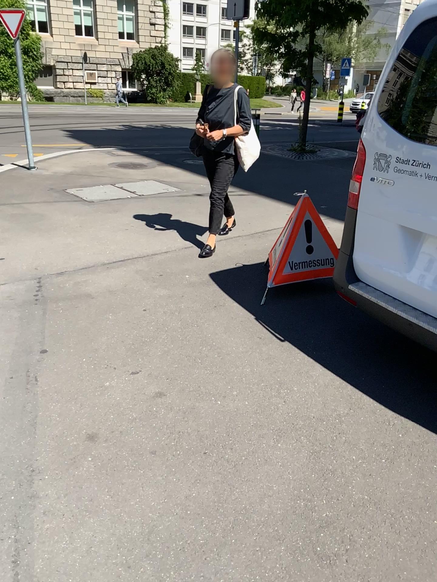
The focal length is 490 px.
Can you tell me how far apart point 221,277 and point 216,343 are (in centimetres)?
100

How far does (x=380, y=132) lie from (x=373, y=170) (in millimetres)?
179

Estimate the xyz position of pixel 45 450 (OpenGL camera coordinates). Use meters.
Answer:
(-0.69, -0.64, -1.92)

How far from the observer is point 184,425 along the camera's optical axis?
6.86 ft

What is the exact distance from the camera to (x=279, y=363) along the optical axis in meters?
2.58

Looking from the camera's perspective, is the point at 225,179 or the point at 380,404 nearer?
the point at 380,404

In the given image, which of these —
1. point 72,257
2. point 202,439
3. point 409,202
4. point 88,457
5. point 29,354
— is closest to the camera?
point 88,457

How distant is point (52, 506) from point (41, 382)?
791 mm

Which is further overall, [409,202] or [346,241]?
[346,241]

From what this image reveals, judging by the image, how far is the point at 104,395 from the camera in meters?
2.26

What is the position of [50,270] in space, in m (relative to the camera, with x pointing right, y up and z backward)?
(-1.27, 0.14, -3.64)

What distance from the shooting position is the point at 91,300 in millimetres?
3182

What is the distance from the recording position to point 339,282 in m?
2.64

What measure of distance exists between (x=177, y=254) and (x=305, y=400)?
2.13 meters

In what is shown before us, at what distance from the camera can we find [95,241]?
432 centimetres

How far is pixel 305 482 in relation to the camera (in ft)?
5.96

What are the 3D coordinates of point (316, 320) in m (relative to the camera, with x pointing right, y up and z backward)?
(0.62, -0.20, -3.10)

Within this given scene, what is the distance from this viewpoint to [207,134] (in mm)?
4105

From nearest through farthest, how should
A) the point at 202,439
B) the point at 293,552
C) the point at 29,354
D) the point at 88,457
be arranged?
the point at 293,552, the point at 88,457, the point at 202,439, the point at 29,354

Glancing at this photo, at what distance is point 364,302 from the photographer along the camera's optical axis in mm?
2510

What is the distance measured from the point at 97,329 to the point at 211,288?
94 cm

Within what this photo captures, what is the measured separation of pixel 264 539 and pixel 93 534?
553 millimetres

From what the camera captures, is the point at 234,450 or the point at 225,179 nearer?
the point at 234,450
